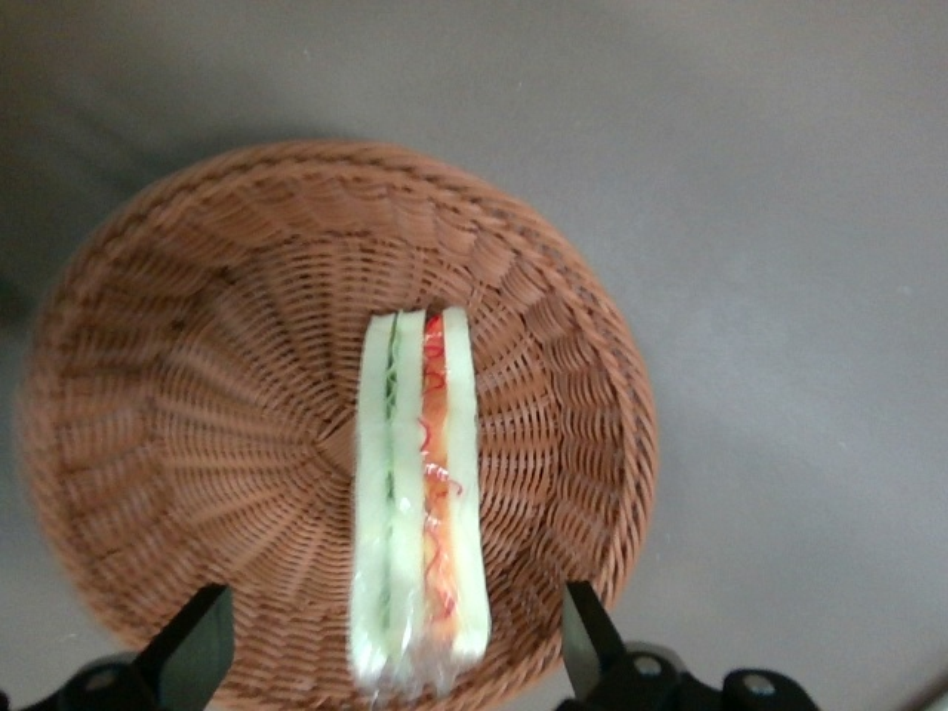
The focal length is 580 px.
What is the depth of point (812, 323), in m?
0.29
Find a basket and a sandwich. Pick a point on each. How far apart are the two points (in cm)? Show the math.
Basket: at (178, 372), depth ≈ 27.9 cm
Sandwich: at (421, 496), depth ≈ 21.2 cm
Offset in the image plane ≈ 13.3 cm
Depth offset = 27.9 − 21.2 = 6.7 cm
Distance = √(offset in the image plane² + depth offset²) = √(13.3² + 6.7²) = 14.9 cm
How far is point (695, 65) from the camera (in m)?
0.27
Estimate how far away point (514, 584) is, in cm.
30.0
